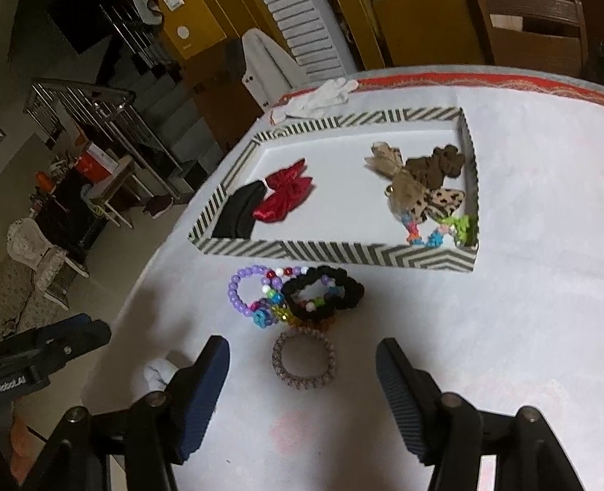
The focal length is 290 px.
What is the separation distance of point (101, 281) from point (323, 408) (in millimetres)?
2705

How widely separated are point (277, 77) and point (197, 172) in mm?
1519

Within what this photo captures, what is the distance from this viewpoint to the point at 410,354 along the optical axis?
0.662ft

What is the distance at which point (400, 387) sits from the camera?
0.083 m

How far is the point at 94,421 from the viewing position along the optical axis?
0.197 feet

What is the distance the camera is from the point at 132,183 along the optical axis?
2555 millimetres

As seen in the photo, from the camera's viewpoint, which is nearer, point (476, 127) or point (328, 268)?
point (328, 268)

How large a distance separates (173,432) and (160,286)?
364mm

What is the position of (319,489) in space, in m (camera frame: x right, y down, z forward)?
(0.014, 0.181, 0.159)

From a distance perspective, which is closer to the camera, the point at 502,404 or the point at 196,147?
the point at 502,404

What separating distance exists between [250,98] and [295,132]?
765mm

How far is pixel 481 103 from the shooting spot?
1.162 ft

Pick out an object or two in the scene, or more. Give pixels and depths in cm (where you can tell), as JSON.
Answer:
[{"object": "black scrunchie", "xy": [323, 296], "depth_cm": 26.6}, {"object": "brown furry bow", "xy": [401, 180], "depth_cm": 27.4}, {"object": "beige coiled hair tie", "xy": [304, 359]}, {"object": "purple bead bracelet", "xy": [242, 292]}, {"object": "striped tray", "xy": [337, 254], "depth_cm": 26.5}]

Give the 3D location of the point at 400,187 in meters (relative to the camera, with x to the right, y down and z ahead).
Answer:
(0.098, -0.059, 0.273)

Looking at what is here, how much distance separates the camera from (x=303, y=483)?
0.166 m

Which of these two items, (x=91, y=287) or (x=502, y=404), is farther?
(x=91, y=287)

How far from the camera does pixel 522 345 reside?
0.164m

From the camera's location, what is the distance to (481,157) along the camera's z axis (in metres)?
0.290
